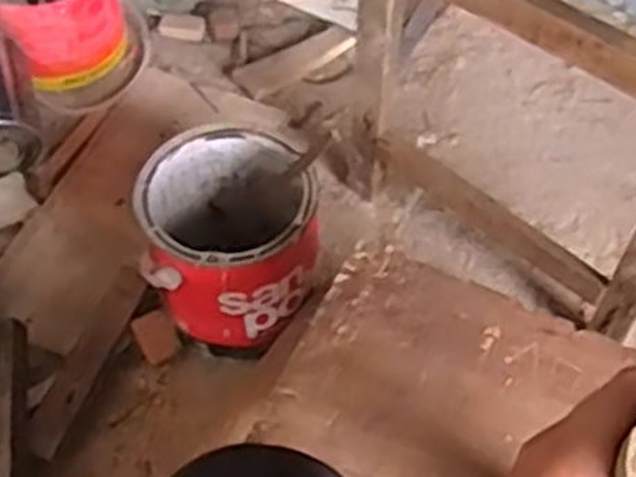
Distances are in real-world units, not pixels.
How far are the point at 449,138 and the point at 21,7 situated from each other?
460 millimetres

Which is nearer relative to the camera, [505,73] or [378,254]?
[378,254]

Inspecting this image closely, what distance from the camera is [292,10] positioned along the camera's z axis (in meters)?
1.15

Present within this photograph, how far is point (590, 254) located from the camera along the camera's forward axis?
94.8 centimetres

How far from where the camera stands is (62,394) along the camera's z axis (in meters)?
0.84

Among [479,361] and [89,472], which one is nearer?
[479,361]

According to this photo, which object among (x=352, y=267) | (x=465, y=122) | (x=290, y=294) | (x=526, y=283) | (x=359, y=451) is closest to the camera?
(x=359, y=451)

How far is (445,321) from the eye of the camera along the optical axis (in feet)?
2.17

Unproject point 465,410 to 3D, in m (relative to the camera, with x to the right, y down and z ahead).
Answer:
(0.095, 0.111, 0.623)

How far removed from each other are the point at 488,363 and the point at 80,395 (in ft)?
1.26

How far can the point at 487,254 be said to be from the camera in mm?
948

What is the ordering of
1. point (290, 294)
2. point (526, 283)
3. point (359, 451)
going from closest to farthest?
point (359, 451) → point (290, 294) → point (526, 283)

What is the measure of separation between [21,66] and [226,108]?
217 millimetres

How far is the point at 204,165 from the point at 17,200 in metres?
0.22

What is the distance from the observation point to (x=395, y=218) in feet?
3.19

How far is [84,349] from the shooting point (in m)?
0.86

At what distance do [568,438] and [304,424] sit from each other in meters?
0.28

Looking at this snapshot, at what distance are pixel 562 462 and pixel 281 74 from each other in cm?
79.5

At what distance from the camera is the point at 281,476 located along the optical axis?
1.603 feet

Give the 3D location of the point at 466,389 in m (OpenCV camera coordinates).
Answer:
(0.098, 0.099, 0.631)

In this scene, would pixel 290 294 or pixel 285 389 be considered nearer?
pixel 285 389

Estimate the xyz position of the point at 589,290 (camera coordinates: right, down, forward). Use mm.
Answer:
(233, 45, 820)

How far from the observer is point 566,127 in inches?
40.99
